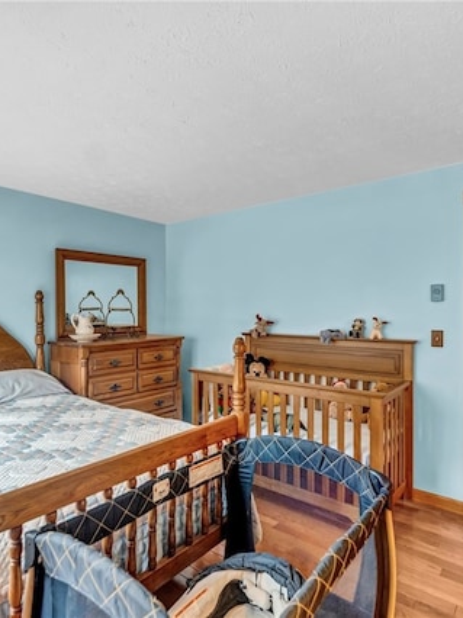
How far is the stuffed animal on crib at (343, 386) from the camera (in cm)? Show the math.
Endpoints: (346, 378), (345, 420)
Actual size ≈ 31.2 cm
Size in pixels = √((346 - 345)² + (420 - 378)²) = 42 px
Focal length ≈ 400 px
Depth = focal length × actual size / size in pixels = 400 × 31.2 / 42 = 297.1 cm
